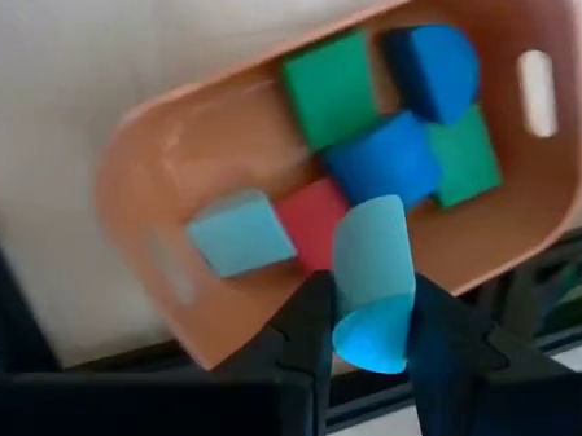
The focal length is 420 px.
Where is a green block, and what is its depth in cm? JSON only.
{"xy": [328, 78], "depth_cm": 15.2}
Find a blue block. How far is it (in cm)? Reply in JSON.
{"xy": [429, 51], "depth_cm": 15.2}
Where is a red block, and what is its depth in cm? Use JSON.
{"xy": [311, 210], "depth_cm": 17.1}
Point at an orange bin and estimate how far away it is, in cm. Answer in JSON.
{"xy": [208, 142], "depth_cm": 17.1}
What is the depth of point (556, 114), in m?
0.16
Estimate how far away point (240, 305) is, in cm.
17.4
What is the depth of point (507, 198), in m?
0.18
